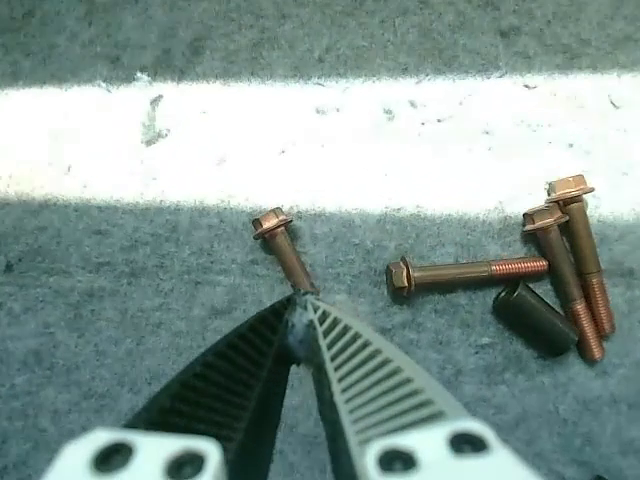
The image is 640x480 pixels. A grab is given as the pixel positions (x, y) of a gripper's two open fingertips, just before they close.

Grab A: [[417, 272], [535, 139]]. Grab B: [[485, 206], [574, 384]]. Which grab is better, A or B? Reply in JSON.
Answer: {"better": "B", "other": "finger_hits_object"}

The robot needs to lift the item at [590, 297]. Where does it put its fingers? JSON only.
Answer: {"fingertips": [[480, 232], [560, 378]]}

